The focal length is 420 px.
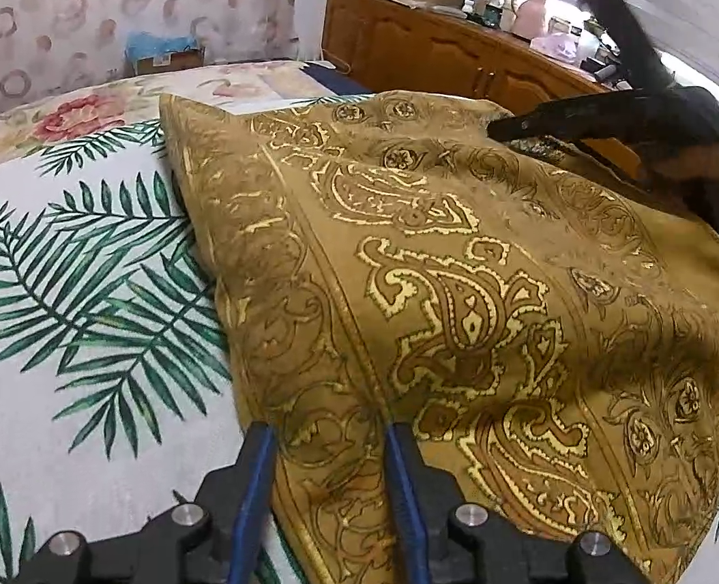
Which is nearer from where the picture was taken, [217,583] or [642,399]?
[217,583]

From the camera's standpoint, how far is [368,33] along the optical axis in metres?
1.74

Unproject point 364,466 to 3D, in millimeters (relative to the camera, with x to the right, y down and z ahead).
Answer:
(2, 50, 113)

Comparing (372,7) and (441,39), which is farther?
(372,7)

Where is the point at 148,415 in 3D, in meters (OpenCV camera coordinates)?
(-0.071, 0.041, 0.124)

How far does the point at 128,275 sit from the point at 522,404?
0.17 metres

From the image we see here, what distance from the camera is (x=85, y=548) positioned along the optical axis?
5.7 cm

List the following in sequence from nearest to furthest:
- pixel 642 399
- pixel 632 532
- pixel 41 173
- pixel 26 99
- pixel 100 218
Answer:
pixel 632 532
pixel 642 399
pixel 100 218
pixel 41 173
pixel 26 99

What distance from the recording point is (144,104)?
3.133ft

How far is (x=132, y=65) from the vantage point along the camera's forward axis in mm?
1461

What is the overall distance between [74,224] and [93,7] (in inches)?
75.29

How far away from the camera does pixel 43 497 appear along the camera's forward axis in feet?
0.31

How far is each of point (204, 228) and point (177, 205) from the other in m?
0.06

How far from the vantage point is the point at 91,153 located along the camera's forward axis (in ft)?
0.79

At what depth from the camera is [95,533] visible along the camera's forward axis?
0.09 m

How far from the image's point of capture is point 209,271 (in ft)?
0.58

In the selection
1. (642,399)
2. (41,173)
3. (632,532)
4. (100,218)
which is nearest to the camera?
(632,532)

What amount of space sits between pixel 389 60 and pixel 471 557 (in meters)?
1.98

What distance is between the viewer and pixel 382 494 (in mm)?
108

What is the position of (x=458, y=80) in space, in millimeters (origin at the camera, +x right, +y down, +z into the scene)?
(383, -812, 1433)

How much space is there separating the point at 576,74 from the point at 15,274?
1.41 m

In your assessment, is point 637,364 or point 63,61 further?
point 63,61

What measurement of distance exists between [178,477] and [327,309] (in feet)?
0.23
